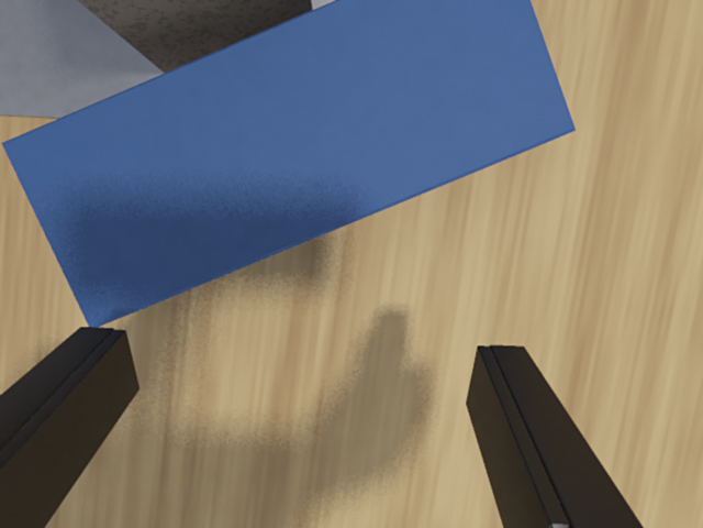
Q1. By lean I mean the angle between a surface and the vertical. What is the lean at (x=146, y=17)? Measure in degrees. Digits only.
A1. 0

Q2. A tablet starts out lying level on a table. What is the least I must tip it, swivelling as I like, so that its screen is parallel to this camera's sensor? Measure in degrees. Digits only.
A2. 5

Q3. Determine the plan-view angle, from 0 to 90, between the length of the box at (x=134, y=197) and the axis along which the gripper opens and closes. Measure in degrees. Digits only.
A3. 25

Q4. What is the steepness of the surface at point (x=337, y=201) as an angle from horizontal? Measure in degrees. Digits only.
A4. 0

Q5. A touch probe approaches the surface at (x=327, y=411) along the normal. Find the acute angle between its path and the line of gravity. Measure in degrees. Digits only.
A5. 0

